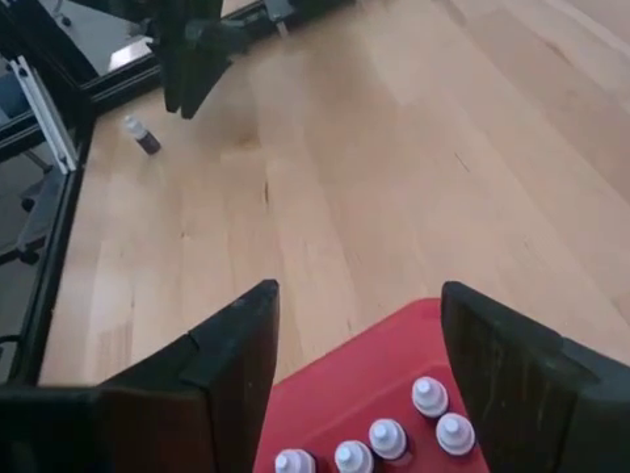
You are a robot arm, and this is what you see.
Q: how far between the spot at pixel x=444, y=79 and the spot at pixel x=460, y=319
Report lengths in m.
A: 0.363 m
Q: how far between the spot at pixel x=474, y=325 and the spot at pixel x=351, y=218
Report lengths in m.
A: 0.262 m
Q: how far between the spot at pixel x=142, y=143 and the spot at pixel x=129, y=199
Report lengths in m.
A: 0.070 m
Q: Camera distance of the spot at pixel x=129, y=199? Report lengths in m.
A: 0.471 m
Q: Does the spot at pixel x=460, y=319 lie beyond 0.17 m of the camera?
A: no
Q: How much distance separates the camera from the spot at pixel x=313, y=389? Report lengths in m.
A: 0.225 m
Q: What distance is the spot at pixel x=474, y=325 from the camera at? Report lengths in m.
A: 0.084 m
